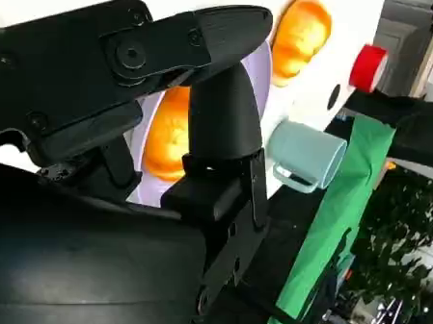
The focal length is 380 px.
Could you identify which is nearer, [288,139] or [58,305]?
[58,305]

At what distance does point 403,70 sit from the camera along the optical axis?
75.43 inches

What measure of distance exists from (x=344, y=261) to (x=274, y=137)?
1.133 m

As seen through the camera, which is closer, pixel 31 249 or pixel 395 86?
pixel 31 249

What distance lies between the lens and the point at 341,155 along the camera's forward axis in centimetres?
56.2

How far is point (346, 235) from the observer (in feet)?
3.893

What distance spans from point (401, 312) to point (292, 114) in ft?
16.229

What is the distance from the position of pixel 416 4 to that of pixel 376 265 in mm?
3491

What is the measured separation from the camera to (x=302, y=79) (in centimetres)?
56.7

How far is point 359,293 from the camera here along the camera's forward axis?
15.028 feet

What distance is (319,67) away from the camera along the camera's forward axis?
0.608m

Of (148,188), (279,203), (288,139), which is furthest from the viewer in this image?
(279,203)

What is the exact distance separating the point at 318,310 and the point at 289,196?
49.5 cm

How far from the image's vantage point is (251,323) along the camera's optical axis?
816mm

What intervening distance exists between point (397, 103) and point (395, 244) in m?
3.542

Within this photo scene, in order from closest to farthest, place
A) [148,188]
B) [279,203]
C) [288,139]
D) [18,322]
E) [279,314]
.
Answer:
[18,322] → [148,188] → [288,139] → [279,314] → [279,203]

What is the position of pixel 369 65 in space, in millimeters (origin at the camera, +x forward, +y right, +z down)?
(764, 312, -199)

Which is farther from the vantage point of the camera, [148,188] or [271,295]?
[271,295]

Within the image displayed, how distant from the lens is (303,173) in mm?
545

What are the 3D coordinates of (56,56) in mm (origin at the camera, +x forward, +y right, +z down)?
(68, -29, -20)

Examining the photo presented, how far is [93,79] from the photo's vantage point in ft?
0.236

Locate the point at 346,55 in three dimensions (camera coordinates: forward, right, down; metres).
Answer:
(0.699, 0.242, -0.200)

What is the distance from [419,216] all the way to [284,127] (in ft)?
14.705
